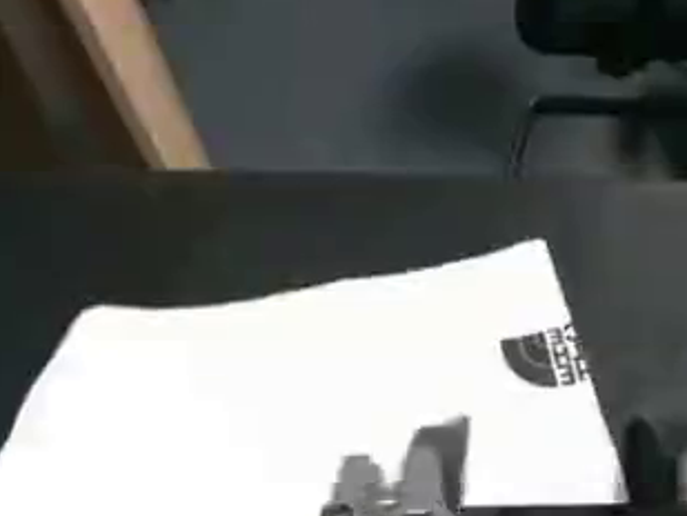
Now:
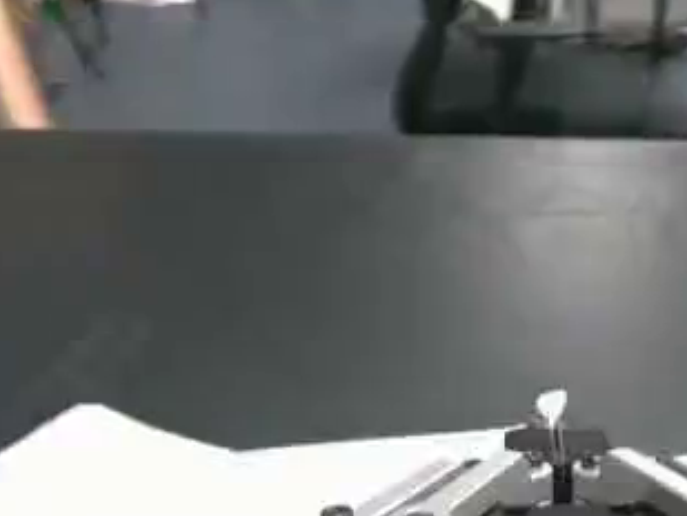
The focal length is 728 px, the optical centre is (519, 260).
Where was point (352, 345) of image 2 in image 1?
out of view
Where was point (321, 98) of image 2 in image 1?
out of view
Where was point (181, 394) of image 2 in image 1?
out of view
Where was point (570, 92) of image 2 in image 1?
out of view
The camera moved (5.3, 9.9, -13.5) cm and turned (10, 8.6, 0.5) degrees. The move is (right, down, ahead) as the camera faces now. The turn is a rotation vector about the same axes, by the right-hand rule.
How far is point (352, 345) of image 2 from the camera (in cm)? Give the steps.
In image 1: out of view, so can't triangulate
Estimated depth ≈ 28.0 cm
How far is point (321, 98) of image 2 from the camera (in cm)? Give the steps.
In image 1: out of view, so can't triangulate
Estimated depth ≈ 282.5 cm
